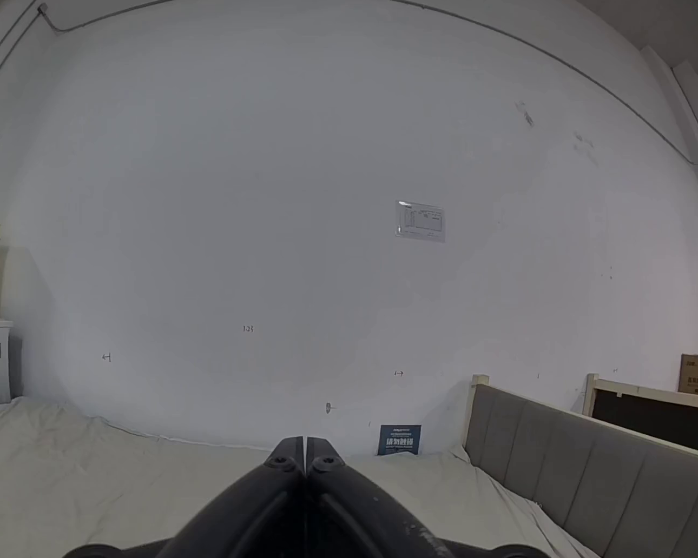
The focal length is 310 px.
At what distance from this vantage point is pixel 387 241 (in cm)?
124.6

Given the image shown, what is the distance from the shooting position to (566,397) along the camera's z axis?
127.6 cm

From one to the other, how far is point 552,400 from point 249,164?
1809 millimetres

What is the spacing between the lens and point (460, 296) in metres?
1.261

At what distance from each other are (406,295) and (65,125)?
6.757 ft

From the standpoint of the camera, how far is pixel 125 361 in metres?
1.010

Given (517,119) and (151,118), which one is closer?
(151,118)

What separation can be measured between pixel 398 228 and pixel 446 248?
0.741 feet

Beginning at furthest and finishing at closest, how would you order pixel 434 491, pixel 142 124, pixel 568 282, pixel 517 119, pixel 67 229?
pixel 517 119, pixel 568 282, pixel 142 124, pixel 67 229, pixel 434 491

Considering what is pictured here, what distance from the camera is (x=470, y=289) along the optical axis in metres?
1.272

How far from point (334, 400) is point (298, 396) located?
14.2cm

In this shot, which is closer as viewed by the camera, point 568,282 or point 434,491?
point 434,491

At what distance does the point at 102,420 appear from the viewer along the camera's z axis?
84.6cm

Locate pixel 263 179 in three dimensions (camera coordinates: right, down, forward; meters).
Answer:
(-0.347, -0.422, 1.209)

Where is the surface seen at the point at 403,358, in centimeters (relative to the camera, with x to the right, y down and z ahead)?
(22.0, 31.1, 118.6)

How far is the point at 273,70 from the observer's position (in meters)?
1.291

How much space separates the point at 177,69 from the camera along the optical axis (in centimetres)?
122.4

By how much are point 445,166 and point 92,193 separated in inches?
65.84

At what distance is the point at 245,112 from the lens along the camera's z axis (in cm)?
124.1

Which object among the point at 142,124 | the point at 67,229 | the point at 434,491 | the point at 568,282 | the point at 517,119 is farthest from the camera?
the point at 517,119

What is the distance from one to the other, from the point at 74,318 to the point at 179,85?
1.259m

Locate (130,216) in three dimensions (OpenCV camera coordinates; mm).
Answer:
(-943, -301, 1103)

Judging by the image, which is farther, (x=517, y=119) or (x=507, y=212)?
(x=517, y=119)
